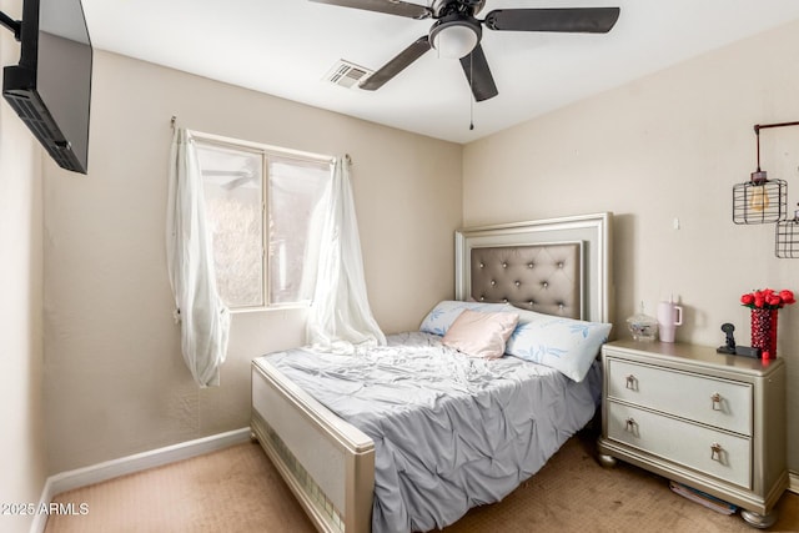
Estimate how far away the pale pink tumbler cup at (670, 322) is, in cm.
212.1
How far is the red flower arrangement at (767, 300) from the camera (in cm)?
176.9
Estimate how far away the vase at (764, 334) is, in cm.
178.1
